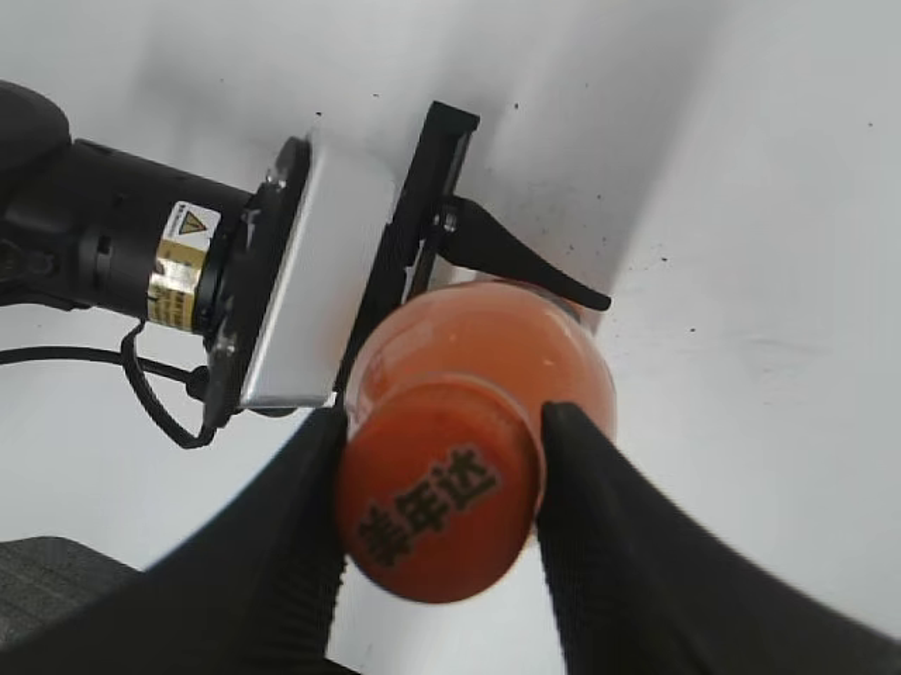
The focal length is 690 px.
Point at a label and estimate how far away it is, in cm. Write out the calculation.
Position in the image: (189, 231)
Edge pixels: (165, 325), (196, 205)
Apparent span = √((196 − 165)² + (325 − 205)²) = 124 px
Real span ≈ 4.3 cm
Depth = focal length × real span ÷ apparent span = 690 × 4.3 ÷ 124 = 23.9 cm
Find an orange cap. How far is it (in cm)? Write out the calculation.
Position in the image: (442, 471)
Edge pixels: (406, 596), (469, 380)
Apparent span = √((469 − 406)² + (596 − 380)²) = 225 px
Real span ≈ 3.0 cm
Depth = focal length × real span ÷ apparent span = 690 × 3.0 ÷ 225 = 9.2 cm
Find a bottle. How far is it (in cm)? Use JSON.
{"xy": [448, 352], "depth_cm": 12.2}
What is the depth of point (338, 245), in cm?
17.0
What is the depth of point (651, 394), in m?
0.319
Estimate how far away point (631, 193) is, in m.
0.312
